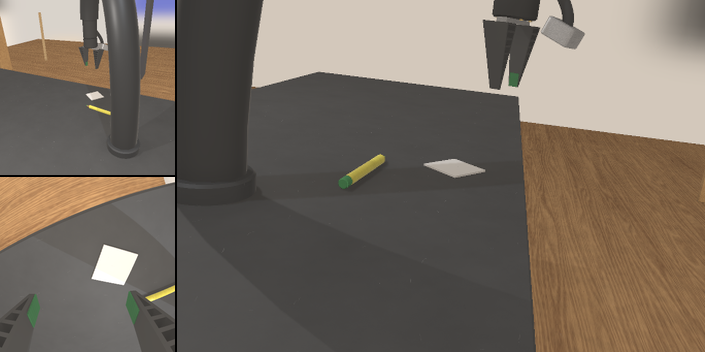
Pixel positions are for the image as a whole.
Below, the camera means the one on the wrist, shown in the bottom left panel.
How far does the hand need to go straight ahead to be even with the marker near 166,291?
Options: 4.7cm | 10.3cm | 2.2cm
10.3cm
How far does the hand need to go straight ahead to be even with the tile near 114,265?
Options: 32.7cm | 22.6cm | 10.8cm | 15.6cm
10.8cm
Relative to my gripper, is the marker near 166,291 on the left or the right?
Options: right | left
right
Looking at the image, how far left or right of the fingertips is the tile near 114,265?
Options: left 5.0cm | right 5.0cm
right 5.0cm
